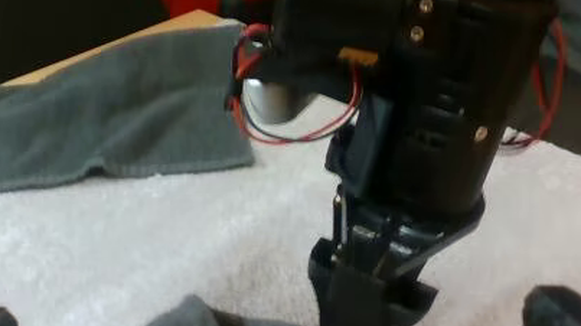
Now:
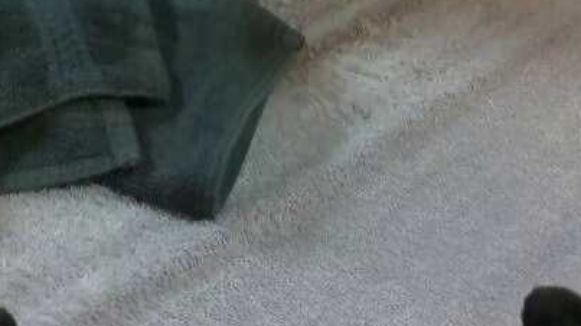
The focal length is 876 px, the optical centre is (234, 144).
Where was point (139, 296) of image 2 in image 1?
out of view
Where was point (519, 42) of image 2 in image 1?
out of view
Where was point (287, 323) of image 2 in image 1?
out of view
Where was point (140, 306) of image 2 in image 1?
out of view
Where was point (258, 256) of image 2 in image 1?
out of view
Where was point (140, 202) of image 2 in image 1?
out of view
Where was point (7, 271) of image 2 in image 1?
out of view
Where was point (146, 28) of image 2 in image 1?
out of view
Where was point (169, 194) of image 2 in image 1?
out of view
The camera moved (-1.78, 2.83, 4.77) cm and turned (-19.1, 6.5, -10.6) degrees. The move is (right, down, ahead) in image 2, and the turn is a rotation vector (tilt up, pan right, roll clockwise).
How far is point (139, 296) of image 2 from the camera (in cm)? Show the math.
In image 1: out of view, so can't triangulate
Depth by eye ≈ 36.7 cm
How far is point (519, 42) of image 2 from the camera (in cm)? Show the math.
In image 1: out of view, so can't triangulate
Depth by eye ≈ 52.2 cm
